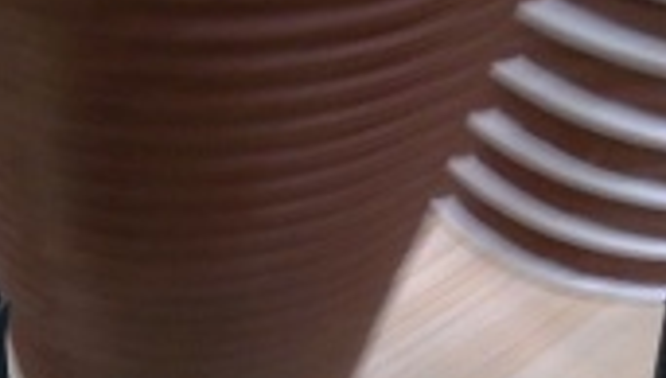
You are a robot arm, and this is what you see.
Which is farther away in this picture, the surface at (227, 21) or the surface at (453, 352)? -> the surface at (453, 352)
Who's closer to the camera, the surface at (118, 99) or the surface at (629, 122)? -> the surface at (118, 99)
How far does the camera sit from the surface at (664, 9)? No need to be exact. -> 17 centimetres
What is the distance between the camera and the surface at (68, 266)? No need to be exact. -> 10 centimetres
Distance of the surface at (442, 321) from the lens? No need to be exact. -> 19 centimetres
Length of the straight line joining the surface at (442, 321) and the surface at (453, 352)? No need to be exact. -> 1 centimetre
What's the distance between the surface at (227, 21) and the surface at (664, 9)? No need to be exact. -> 11 centimetres
